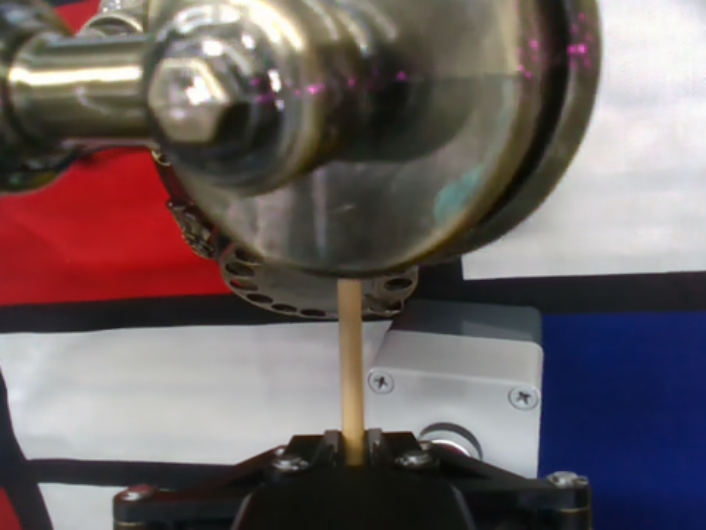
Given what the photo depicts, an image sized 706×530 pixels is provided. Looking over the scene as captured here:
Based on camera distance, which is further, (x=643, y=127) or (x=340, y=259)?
(x=643, y=127)

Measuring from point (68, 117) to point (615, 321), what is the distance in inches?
12.19

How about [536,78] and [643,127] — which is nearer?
[536,78]

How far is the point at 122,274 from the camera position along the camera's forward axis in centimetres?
40.8

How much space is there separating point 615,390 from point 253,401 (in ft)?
0.69

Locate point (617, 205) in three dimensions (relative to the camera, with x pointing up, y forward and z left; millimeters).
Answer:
(28, 315, -126)

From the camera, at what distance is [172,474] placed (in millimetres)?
452

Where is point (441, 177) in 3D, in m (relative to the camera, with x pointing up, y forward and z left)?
(0.010, 0.075, -0.010)

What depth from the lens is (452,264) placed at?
0.35m

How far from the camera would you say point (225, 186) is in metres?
0.07

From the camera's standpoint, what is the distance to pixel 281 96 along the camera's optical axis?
5.8cm

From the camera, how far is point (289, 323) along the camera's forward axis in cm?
38.8

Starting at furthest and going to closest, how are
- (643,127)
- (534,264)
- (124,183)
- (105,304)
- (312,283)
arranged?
(105,304) → (124,183) → (534,264) → (643,127) → (312,283)

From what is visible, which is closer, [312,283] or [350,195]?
[350,195]

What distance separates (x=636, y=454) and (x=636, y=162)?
0.515 ft

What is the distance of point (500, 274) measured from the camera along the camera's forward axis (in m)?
0.34

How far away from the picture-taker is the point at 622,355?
338mm

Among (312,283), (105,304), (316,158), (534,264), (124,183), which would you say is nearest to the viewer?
(316,158)

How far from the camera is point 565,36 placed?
81 mm

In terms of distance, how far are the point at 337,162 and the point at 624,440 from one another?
33.0cm

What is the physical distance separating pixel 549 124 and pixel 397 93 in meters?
0.02

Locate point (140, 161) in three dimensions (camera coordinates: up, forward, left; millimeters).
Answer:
(59, 378, 120)
